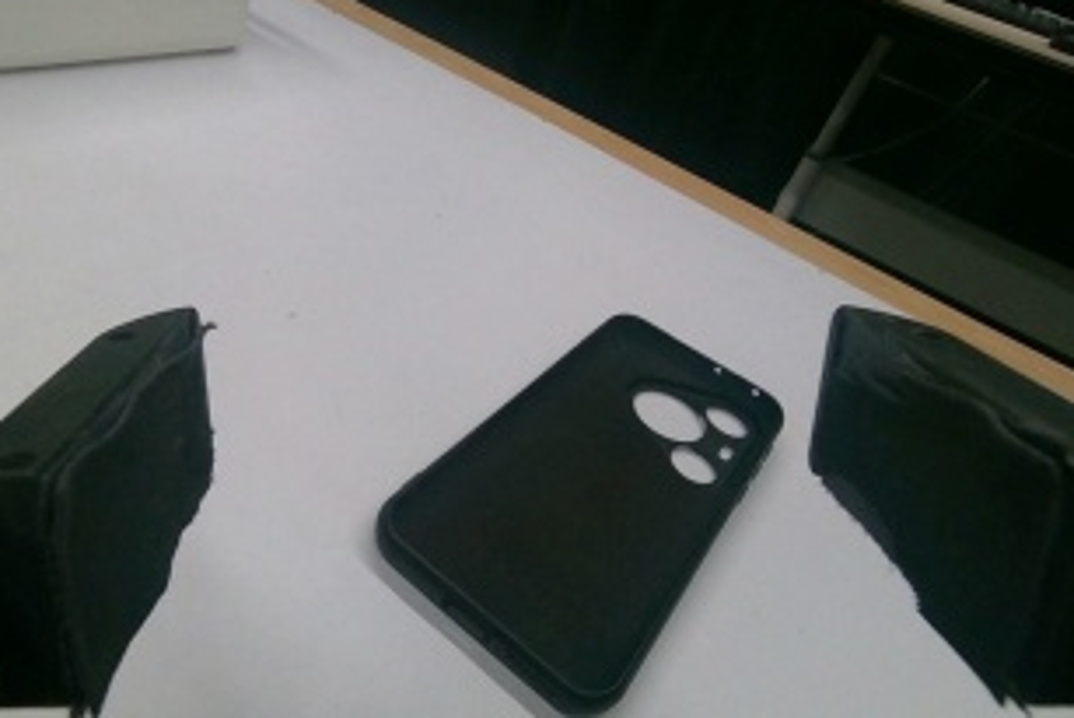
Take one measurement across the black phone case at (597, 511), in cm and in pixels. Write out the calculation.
Physical size ≈ 8.0 cm
Edges: (468, 434), (693, 569)
Size in pixels = √((693 − 468)² + (569 − 434)²) = 262 px
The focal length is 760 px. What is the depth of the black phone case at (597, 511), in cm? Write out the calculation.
Depth = focal length × physical size ÷ size in pixels = 760 × 8.0 ÷ 262 = 23.2 cm
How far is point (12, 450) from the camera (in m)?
0.065
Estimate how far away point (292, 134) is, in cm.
40.0
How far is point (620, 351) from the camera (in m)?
0.312
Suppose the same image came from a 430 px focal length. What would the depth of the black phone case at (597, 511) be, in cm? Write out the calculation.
Depth = focal length × physical size ÷ size in pixels = 430 × 8.0 ÷ 262 = 13.1 cm
